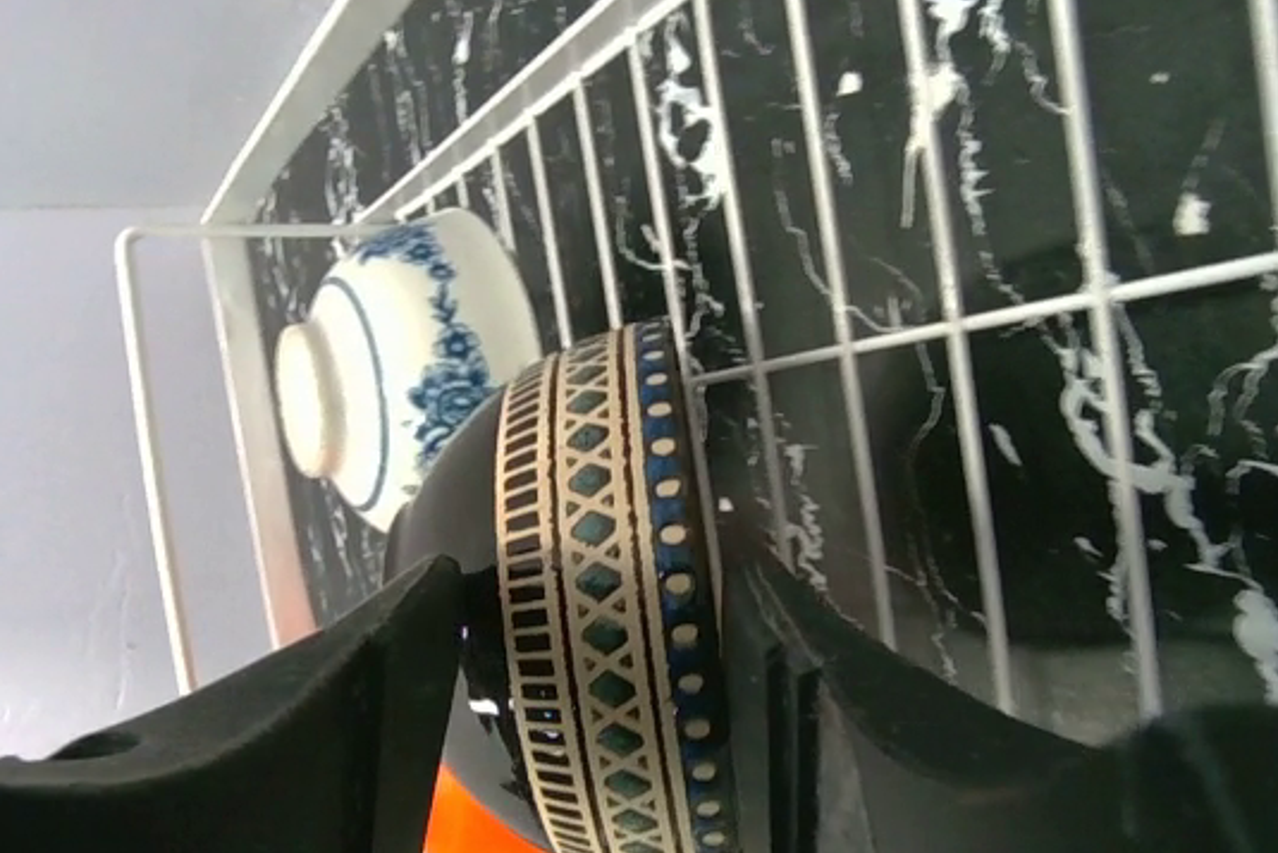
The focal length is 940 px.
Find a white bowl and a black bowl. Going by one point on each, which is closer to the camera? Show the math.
White bowl: pixel (421, 323), depth ~ 27.1 cm
Black bowl: pixel (586, 732), depth ~ 14.0 cm
Depths: 14.0 < 27.1
Closer: black bowl
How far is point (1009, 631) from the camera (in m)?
0.21
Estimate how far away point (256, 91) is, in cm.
57.3
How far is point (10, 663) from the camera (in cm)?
65.4
